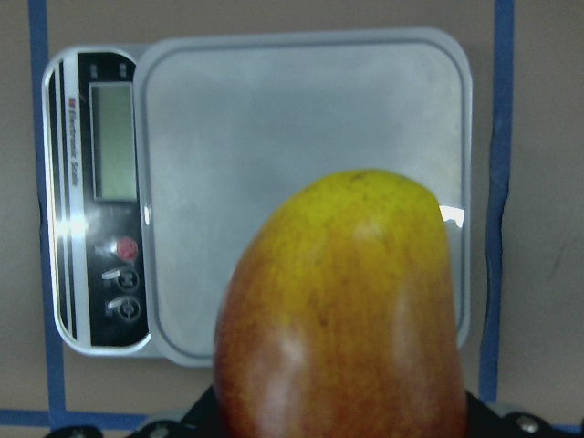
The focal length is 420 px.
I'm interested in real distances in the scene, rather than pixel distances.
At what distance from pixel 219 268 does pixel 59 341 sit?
0.381 feet

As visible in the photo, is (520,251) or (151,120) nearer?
(151,120)

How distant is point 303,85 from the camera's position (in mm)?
186

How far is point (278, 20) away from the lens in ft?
0.72

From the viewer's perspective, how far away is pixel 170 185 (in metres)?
0.19

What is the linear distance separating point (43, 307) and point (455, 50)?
0.25 metres

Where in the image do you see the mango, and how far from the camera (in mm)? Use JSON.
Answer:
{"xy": [342, 319], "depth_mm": 108}

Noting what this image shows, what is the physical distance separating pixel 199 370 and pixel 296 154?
13.4cm

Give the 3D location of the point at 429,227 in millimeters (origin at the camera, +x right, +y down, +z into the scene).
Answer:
(42, 2, 131)

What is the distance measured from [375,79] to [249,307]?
12.0 centimetres

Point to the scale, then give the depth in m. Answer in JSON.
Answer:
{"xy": [292, 118], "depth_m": 0.188}

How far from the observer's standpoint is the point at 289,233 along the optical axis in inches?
4.84

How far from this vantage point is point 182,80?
0.19 m

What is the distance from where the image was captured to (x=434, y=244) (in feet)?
0.43

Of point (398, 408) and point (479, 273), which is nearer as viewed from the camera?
point (398, 408)

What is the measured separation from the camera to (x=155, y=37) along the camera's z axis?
0.22 meters

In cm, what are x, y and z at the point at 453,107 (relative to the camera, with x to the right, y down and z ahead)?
(6.9, -5.0, 18.5)

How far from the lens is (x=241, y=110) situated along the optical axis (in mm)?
189

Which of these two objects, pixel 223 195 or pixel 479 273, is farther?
pixel 479 273
